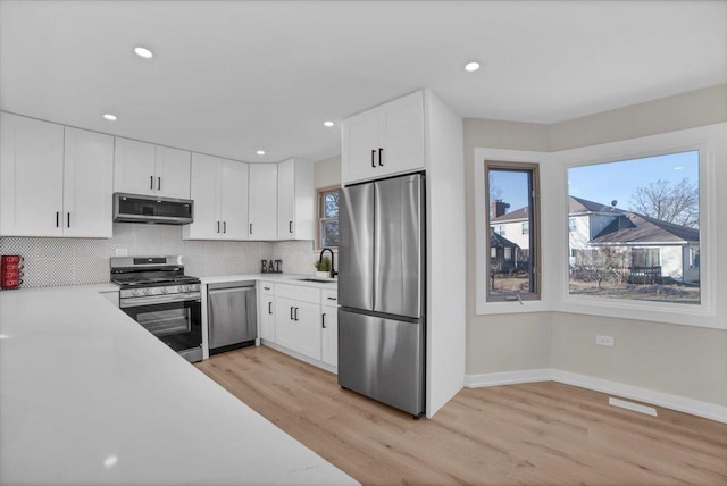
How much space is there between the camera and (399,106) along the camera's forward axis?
2580mm

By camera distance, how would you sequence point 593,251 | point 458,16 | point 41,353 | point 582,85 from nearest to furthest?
point 41,353 → point 458,16 → point 582,85 → point 593,251

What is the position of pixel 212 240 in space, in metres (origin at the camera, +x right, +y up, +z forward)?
(-2.03, 0.04, 4.30)

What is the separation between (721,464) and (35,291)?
5196mm

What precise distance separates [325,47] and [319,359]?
9.41 ft

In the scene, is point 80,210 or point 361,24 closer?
point 361,24

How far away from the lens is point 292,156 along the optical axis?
168 inches

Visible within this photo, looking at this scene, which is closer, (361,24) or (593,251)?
(361,24)

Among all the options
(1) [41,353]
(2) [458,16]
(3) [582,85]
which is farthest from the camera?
(3) [582,85]

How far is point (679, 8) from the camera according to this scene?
1.68 meters

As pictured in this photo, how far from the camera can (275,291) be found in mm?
4004

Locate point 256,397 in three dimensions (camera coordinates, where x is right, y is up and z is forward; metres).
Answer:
(-0.94, -1.35, 2.78)

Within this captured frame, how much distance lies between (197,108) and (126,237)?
196 cm

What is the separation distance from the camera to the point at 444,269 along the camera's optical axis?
2.67 m

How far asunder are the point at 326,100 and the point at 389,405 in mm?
2593

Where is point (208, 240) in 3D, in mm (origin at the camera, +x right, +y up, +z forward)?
(-2071, 38, 4262)

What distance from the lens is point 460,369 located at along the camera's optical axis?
9.74 ft

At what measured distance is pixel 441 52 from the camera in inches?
79.1

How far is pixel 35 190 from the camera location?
2.90 meters

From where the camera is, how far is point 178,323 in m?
3.53

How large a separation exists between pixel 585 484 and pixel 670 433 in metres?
1.05

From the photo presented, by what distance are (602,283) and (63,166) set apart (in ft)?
17.2

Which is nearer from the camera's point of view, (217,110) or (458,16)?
(458,16)
